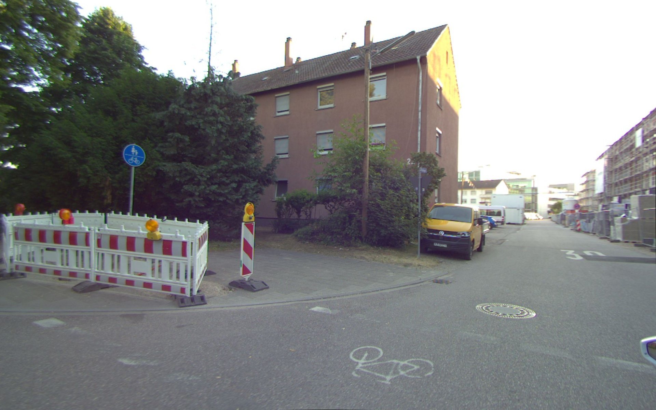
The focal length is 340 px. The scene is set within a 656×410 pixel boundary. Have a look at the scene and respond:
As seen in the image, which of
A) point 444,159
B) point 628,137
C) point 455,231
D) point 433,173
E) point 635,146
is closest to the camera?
point 455,231

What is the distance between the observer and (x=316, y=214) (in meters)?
20.9

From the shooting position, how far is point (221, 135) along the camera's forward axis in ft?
40.4

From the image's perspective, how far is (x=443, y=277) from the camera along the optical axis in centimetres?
895

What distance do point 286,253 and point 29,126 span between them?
650 inches

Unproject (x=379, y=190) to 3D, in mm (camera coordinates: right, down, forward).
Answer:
(1756, -584, 12110)

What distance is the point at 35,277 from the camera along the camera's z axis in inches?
260

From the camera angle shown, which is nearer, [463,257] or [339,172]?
[463,257]

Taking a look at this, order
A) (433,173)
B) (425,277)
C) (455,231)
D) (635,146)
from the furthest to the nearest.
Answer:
(635,146) → (433,173) → (455,231) → (425,277)

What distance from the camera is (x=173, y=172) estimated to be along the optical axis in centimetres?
1122

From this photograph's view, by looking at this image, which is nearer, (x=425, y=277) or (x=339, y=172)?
(x=425, y=277)

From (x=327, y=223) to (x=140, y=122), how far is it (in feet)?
26.0

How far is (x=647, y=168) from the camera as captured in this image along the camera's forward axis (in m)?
36.8

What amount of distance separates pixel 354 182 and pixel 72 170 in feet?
32.7

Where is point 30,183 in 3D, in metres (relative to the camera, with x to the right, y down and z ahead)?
(-12.53, -0.95, 14.03)

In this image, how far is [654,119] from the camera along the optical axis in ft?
113

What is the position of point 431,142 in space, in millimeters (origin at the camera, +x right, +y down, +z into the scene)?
(5669, -3498, 18837)

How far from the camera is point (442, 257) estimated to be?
12.6m

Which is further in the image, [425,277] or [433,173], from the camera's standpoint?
[433,173]

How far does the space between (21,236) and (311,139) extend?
1601cm

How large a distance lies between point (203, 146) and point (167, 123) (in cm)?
160

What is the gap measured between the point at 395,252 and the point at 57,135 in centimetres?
1221

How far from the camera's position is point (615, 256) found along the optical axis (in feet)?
44.6
